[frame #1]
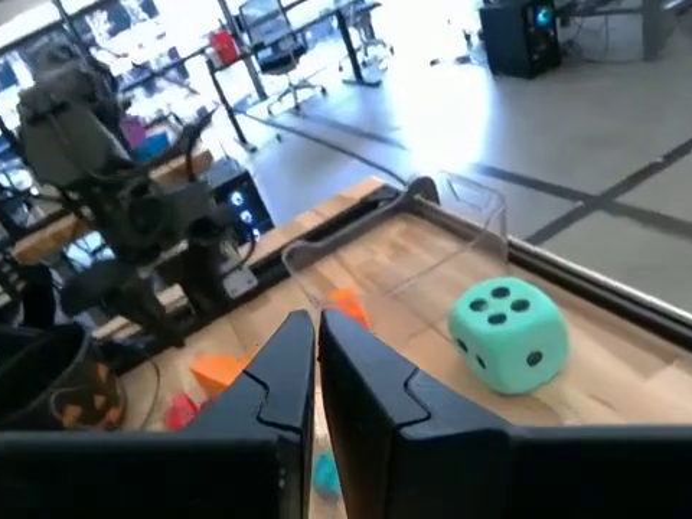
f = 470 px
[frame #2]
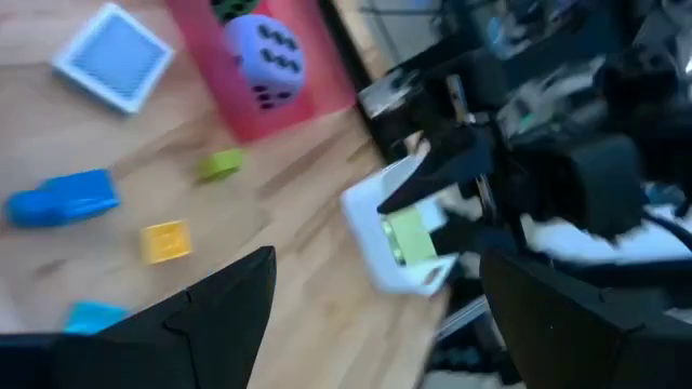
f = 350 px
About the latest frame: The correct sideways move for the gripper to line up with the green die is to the left.
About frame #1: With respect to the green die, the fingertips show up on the left side of the frame.
